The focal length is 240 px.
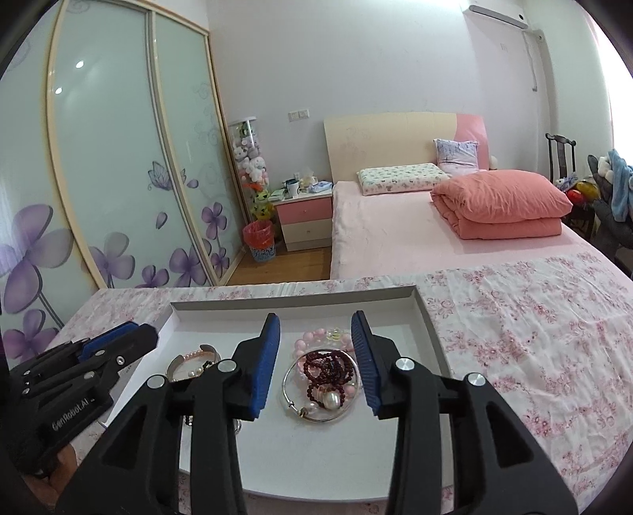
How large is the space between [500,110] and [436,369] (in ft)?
8.622

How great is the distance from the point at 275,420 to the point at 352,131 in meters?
2.036

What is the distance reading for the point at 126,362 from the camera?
0.338 ft

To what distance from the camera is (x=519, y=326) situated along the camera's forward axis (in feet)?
0.646

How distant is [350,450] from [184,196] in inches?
62.62

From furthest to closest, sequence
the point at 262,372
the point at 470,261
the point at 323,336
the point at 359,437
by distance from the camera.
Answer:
the point at 470,261 > the point at 323,336 > the point at 359,437 > the point at 262,372

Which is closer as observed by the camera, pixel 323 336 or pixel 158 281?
pixel 323 336

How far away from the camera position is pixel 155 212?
114.9 centimetres

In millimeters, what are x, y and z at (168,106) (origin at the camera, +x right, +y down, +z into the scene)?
(-957, -980, 1146)

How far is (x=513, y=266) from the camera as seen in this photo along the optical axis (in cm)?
28.5

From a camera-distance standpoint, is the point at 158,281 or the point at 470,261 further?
the point at 158,281

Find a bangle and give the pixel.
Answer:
(291, 386)

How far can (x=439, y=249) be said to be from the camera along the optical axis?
92.1 cm

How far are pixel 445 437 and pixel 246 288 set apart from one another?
0.328m

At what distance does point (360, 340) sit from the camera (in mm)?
105

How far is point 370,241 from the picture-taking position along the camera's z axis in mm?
1079

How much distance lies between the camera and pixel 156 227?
115.0 cm

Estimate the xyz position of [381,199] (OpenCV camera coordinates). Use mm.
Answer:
(422, -367, 1497)
